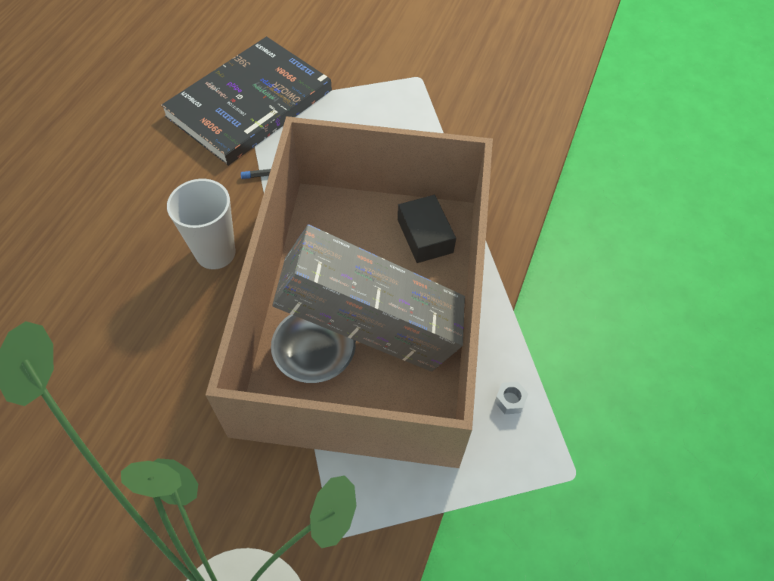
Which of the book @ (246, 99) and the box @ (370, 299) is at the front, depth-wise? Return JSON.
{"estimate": "box"}
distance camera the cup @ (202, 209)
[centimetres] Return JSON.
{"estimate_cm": 87.3}
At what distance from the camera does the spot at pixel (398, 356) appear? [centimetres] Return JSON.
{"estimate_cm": 78.9}
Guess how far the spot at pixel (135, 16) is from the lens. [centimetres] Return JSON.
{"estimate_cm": 115.4}
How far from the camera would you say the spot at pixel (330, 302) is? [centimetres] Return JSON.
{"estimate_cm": 72.8}
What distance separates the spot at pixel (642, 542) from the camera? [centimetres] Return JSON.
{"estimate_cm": 138.2}
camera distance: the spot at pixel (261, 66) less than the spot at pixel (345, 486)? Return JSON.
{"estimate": false}
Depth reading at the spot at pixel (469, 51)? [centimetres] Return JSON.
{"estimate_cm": 112.0}
